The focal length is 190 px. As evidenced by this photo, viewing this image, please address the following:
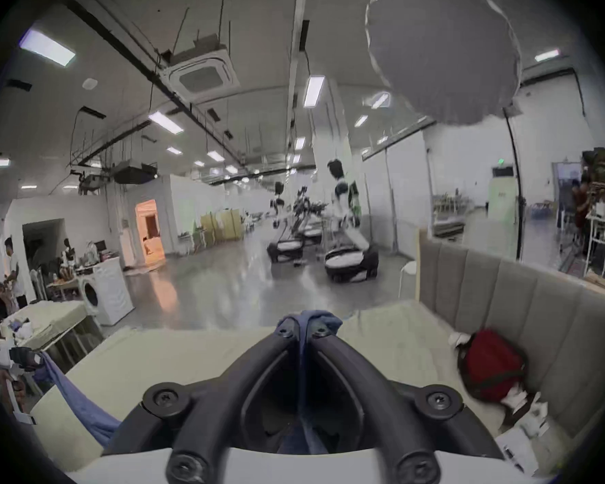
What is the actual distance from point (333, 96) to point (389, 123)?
2817 mm

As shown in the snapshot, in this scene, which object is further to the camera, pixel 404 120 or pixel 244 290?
pixel 404 120

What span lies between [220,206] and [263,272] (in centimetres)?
489.0

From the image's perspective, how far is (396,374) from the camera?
1.688 feet

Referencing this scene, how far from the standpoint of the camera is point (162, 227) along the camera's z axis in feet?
19.717

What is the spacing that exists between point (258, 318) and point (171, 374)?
1457mm

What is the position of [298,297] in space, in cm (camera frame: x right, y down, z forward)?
(-5.7, 69.7, 239.6)

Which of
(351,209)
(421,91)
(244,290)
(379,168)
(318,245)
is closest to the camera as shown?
(421,91)

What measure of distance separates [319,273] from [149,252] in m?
6.930

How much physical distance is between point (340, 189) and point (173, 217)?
6.304 meters

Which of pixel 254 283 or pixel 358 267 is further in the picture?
pixel 254 283

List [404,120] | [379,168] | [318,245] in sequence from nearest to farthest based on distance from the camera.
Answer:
[379,168] → [318,245] → [404,120]

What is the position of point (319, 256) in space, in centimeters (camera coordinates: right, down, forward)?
(35.2, 29.0, 389.8)

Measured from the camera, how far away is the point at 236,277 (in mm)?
3527

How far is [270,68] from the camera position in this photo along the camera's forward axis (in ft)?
12.175

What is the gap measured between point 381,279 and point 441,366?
1940 millimetres

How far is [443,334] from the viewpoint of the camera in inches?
24.10

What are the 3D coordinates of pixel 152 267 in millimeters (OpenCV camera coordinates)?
(-4983, 856, 5174)

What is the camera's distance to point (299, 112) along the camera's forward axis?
5709mm

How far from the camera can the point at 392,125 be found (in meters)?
6.407

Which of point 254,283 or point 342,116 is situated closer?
point 254,283

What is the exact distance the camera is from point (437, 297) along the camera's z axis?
755mm

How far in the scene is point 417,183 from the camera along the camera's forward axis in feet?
7.336
